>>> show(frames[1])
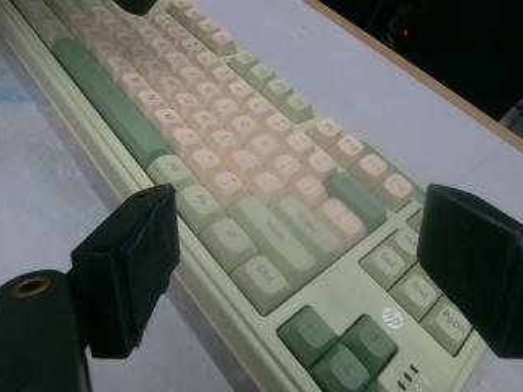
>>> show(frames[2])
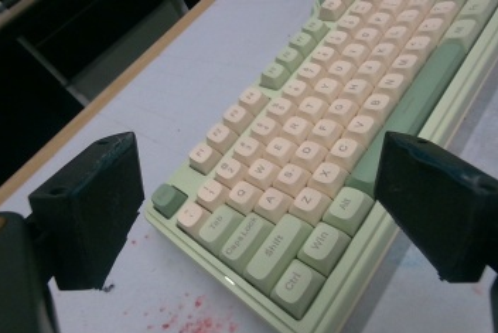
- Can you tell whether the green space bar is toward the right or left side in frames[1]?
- left
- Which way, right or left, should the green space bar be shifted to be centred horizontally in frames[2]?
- left
